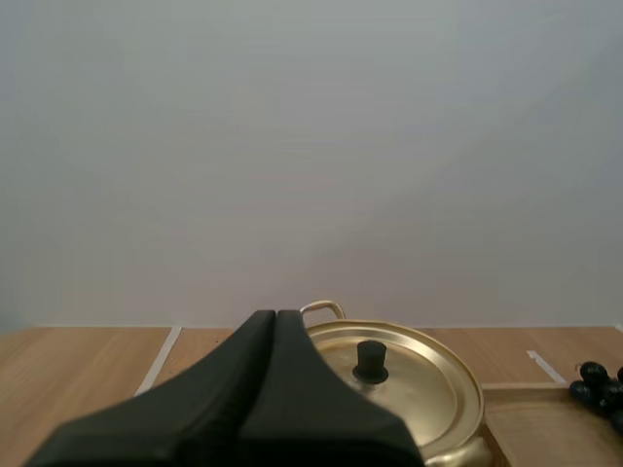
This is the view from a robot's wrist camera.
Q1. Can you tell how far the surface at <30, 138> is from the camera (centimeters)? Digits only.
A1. 42.2

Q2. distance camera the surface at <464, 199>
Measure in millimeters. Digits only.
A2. 470

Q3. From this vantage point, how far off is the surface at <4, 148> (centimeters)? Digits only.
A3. 42.3

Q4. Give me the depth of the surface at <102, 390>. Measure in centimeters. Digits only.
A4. 37.8

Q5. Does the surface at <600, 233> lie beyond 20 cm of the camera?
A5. Yes.

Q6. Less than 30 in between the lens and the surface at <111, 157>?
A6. Yes.

